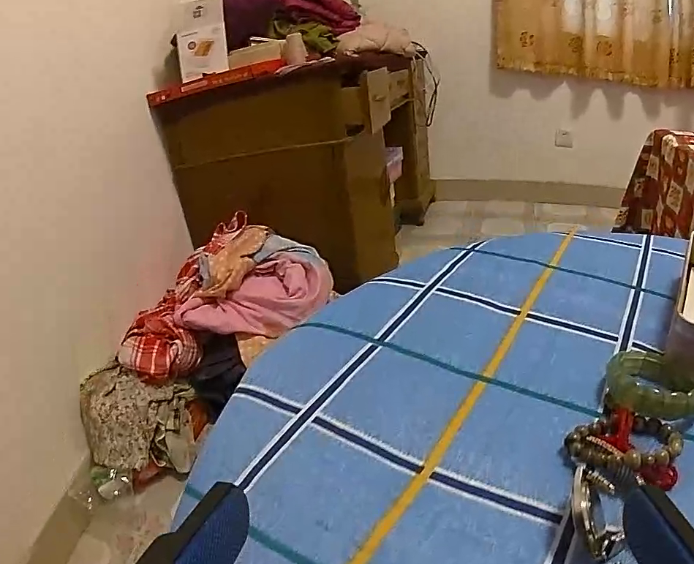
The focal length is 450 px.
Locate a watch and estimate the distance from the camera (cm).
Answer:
(592,512), 15.2 cm

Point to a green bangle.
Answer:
(656, 382)

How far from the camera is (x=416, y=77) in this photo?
5.962ft

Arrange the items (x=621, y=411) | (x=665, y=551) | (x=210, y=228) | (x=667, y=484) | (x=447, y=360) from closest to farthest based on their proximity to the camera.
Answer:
(x=665, y=551), (x=667, y=484), (x=621, y=411), (x=447, y=360), (x=210, y=228)

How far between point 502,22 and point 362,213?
1.25 metres

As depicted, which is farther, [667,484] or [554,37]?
[554,37]

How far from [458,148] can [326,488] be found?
85.38 inches

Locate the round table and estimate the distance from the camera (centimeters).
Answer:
[395, 439], 23.3 centimeters

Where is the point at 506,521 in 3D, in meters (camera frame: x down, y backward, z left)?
(0.111, -0.178, -0.071)

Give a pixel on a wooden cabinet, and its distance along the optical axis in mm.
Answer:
(292,175), 1197 mm

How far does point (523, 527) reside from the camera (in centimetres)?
17.3

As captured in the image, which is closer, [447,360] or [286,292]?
[447,360]

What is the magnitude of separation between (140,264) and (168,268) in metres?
0.12

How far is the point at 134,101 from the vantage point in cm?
111.9

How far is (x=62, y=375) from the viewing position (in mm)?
921

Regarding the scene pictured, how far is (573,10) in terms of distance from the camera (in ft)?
5.15

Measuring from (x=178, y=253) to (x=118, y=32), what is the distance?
2.347 ft

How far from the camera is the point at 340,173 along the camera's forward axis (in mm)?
1157

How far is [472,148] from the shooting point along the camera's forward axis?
2.13m

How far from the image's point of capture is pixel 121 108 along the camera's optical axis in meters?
1.08

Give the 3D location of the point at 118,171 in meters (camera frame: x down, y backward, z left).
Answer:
(-0.320, -1.102, 0.636)
